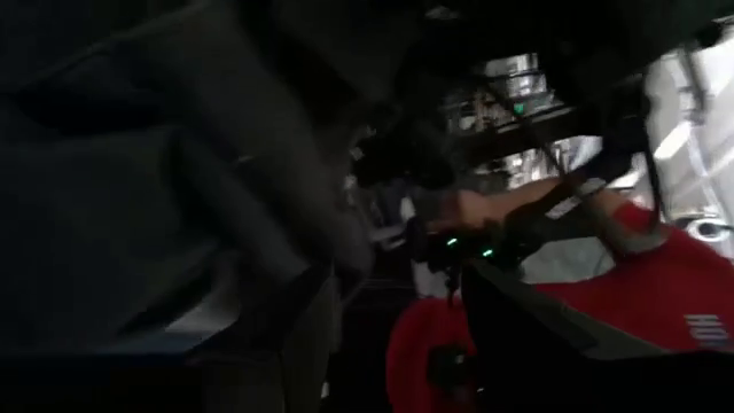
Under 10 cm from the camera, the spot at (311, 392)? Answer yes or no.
yes

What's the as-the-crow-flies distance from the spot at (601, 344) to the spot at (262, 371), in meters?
0.053 m

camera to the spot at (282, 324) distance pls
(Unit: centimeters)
6.6 cm

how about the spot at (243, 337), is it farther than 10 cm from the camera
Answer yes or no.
no

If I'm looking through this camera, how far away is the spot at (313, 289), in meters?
0.082 m

